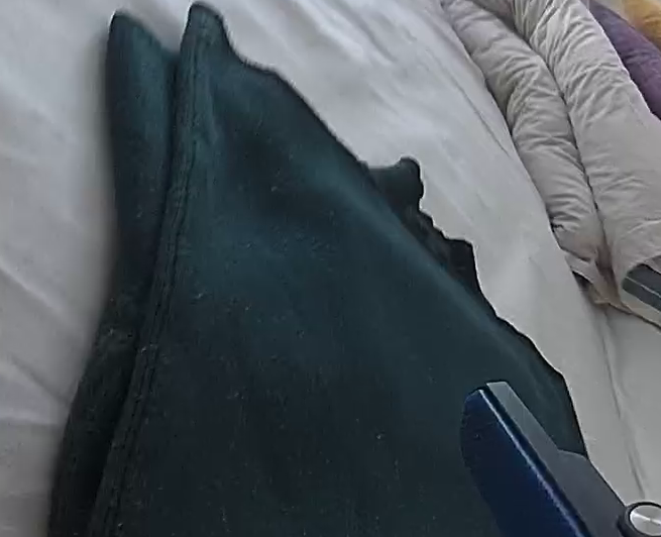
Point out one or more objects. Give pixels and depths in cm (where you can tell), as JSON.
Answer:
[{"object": "rolled grey-white duvet", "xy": [593, 147], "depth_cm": 161.7}, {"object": "dark green knitted garment", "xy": [291, 370]}]

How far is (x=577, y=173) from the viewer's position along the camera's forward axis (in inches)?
63.79

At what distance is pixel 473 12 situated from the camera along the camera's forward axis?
2.097 metres

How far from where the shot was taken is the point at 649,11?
2.019 metres

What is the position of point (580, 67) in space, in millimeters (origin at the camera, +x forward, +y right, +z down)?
(1735, 773, -587)

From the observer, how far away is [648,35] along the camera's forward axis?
1.976 metres

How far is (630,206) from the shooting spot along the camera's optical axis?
150.7 centimetres

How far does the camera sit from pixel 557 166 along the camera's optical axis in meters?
1.648

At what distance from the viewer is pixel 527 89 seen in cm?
182.9

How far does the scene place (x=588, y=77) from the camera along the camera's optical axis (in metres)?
1.709
